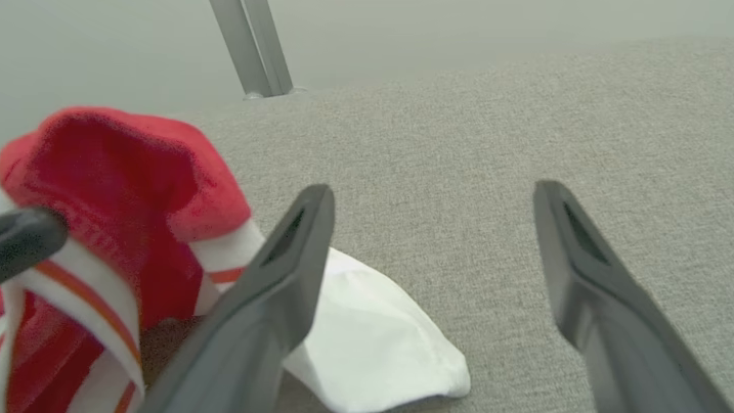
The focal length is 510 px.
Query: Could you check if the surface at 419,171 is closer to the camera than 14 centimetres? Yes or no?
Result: No
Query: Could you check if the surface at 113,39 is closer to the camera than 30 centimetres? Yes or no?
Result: No
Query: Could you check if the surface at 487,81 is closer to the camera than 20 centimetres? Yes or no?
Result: No
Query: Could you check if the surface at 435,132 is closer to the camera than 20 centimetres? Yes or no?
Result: No
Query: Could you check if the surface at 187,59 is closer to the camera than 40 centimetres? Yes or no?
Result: No
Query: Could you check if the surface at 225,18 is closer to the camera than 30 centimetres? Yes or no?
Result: No
